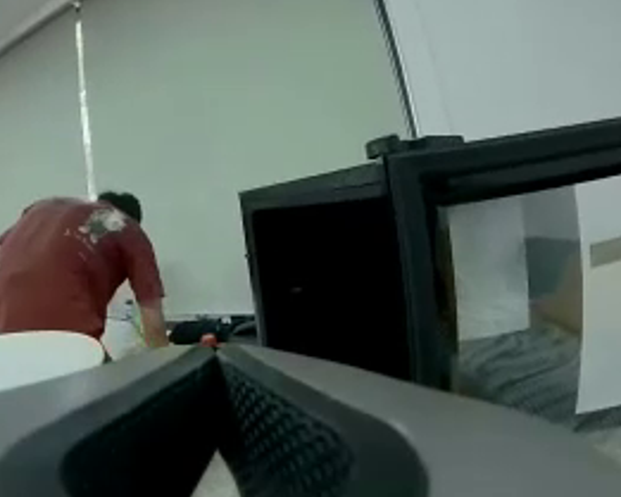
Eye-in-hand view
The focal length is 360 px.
What is the Euclidean distance between the point at (x=243, y=303) and the point at (x=184, y=312)? In metres, please. Roughly is fine.
0.4 m

What is the Euclidean distance between the point at (x=79, y=170) and the point at (x=39, y=117)? In metres, please. Roughly is fine.
0.6 m

What is the Euclidean distance between the point at (x=1, y=324) and the point at (x=108, y=246)? In metres, please. Roughly is fine.
0.3 m

